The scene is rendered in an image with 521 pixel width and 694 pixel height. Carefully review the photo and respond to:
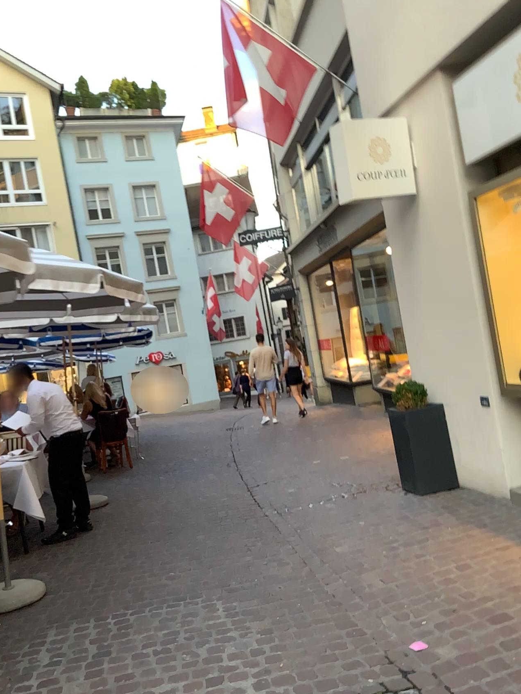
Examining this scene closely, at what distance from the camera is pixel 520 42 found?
3.80 m

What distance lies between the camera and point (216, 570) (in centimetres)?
428

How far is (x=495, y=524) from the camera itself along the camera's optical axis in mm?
4287

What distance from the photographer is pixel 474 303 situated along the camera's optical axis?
15.1 ft

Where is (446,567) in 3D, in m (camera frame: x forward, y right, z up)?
(3.73, 1.05, -1.25)

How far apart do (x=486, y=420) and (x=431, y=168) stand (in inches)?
75.9

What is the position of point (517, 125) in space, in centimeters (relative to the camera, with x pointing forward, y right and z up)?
(388, 152, 131)

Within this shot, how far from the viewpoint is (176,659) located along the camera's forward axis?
312 centimetres

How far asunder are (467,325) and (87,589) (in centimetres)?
318

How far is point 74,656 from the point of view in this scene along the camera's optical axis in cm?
330

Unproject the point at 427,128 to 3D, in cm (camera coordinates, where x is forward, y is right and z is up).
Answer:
(498, 127, 166)

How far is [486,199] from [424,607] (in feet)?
9.16

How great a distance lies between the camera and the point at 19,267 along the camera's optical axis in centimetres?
249

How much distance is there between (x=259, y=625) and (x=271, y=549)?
3.91 ft

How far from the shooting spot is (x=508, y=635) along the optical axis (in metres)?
2.87

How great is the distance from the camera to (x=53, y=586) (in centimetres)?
445

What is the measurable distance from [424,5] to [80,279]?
3.19 metres
